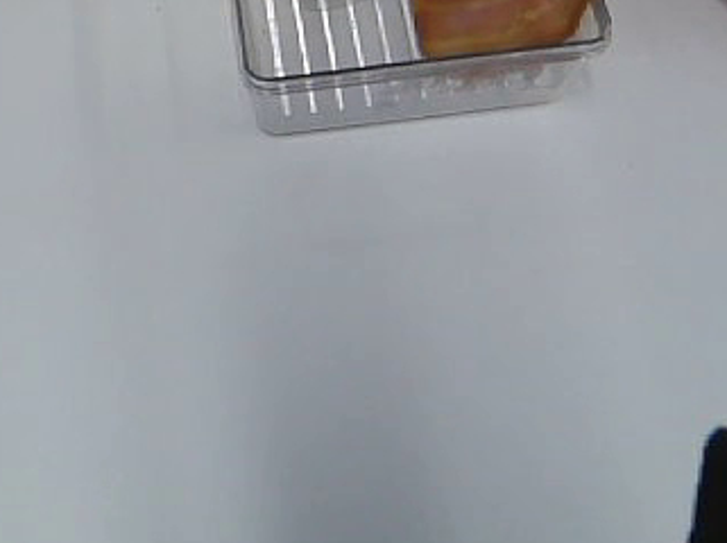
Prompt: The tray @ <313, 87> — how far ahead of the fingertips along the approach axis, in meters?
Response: 0.29 m

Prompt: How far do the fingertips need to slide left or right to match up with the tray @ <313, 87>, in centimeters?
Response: Right by 3 cm

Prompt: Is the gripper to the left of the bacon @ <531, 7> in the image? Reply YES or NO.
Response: YES

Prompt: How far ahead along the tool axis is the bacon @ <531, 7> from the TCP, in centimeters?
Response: 34 cm

